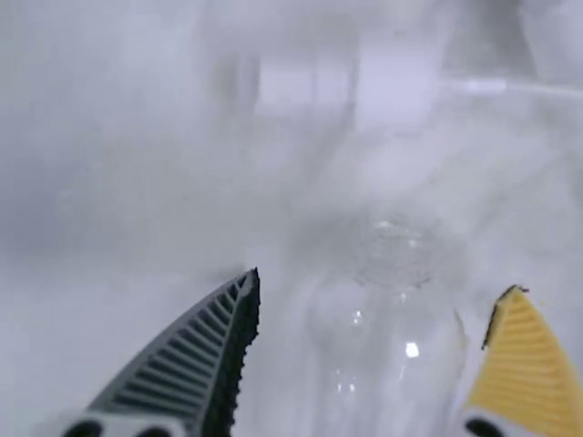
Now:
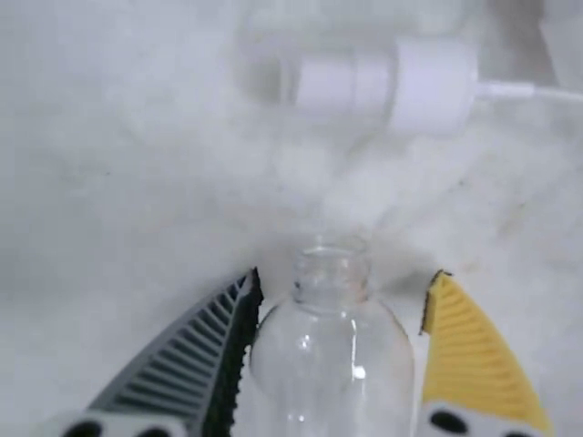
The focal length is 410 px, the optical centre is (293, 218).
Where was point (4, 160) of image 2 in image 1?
out of view
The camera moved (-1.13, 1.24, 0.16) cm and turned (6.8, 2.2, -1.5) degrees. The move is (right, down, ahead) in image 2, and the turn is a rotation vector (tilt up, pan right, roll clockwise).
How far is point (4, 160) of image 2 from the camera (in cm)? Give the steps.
In image 1: out of view, so can't triangulate
Depth ≈ 12.1 cm
